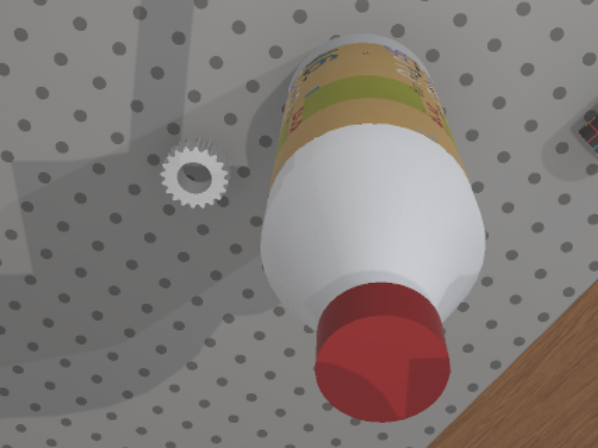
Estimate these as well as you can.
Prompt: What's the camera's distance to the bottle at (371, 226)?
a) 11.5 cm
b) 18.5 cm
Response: b

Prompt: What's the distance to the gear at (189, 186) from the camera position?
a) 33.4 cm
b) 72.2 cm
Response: a

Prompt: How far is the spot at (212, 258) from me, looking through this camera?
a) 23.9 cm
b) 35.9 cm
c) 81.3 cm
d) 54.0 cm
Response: b

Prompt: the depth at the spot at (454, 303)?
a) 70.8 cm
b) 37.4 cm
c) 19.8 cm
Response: c

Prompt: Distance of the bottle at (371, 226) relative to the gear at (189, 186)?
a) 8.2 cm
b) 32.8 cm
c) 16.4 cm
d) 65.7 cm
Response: c

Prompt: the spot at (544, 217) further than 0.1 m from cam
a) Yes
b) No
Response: a

